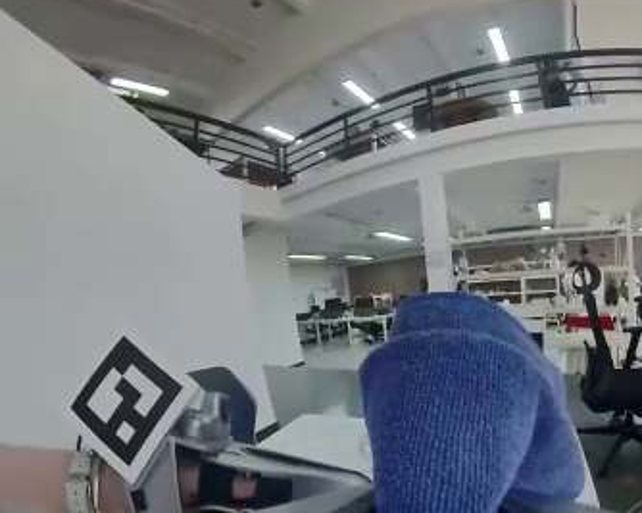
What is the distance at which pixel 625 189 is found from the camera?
267.1 centimetres

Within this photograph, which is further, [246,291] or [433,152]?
[433,152]

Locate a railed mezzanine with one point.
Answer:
(587, 75)

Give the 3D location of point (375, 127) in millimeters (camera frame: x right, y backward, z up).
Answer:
(653, -4060, 1793)

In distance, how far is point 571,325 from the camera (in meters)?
2.848

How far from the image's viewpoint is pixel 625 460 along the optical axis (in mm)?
669

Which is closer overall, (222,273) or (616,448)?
(616,448)

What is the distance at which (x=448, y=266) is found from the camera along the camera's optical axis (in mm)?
2919

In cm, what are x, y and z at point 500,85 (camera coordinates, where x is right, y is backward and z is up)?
(196.0, -308.5, 228.3)

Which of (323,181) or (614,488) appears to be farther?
(323,181)

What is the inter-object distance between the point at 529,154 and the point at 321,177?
252.0 centimetres

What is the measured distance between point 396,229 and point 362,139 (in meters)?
2.023

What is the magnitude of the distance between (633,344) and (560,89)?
9.848 ft

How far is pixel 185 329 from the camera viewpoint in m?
1.964

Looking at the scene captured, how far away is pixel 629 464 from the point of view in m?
0.630

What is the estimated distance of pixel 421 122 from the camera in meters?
3.857

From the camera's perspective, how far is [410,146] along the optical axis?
320.4 cm

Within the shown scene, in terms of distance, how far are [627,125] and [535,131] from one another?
0.924m
